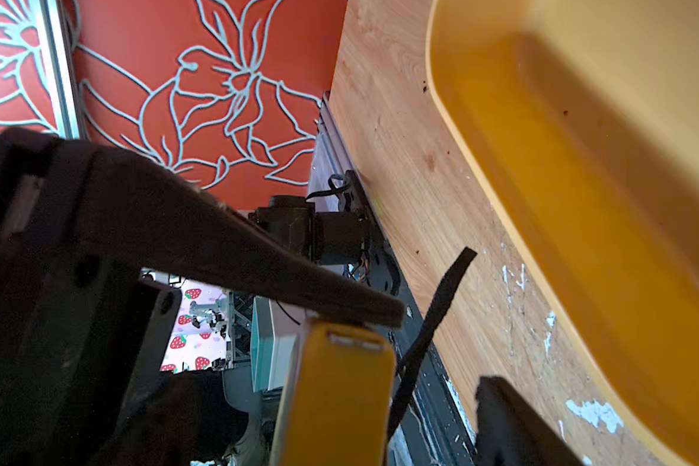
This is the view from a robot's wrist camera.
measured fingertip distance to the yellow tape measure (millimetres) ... 10
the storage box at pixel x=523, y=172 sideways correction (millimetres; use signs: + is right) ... +90
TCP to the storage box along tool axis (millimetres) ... 118
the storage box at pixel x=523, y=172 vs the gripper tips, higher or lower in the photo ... higher
